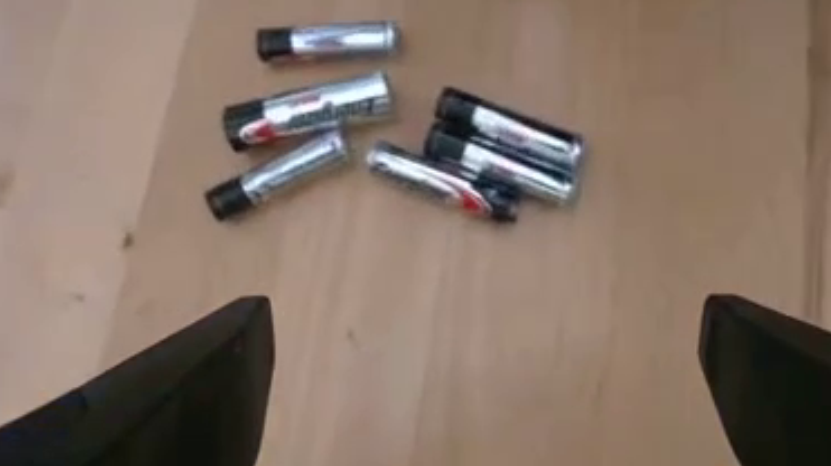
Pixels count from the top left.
(1) Which direction in the image, down or up, should the slim battery seen at <484, 200> be moved toward the silver battery seen at <334, 41>?
Solution: up
(2) Along the image's horizontal axis, which side of the silver battery seen at <334, 41> do the jaws fall on?
Solution: right
(3) When the silver battery seen at <334, 41> is moved to the slim battery seen at <484, 200>, does it go right or left in the photo?
Solution: right
